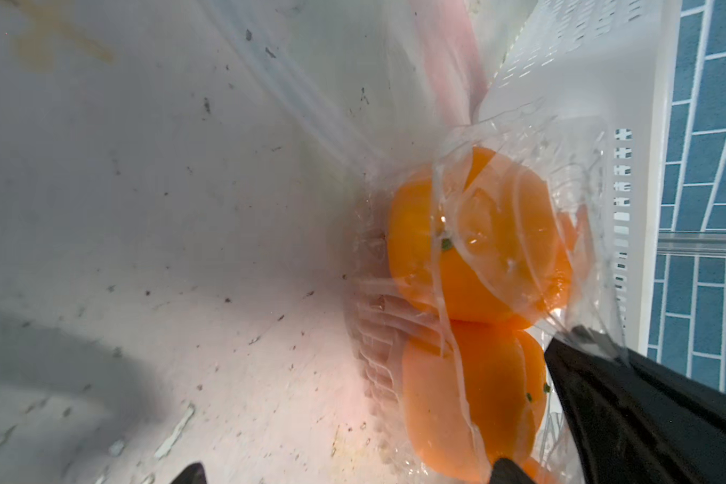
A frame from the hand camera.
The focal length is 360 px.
How far is the orange at (517, 402) laterally from where the fingertips are? Round it. Tell me briefly. Something like 7 centimeters to the right.
What's the forward offset of the orange at (517, 402) from the fingertips along the tool axis? Round it. Tell me briefly. Roughly 4 centimeters ahead of the tips.
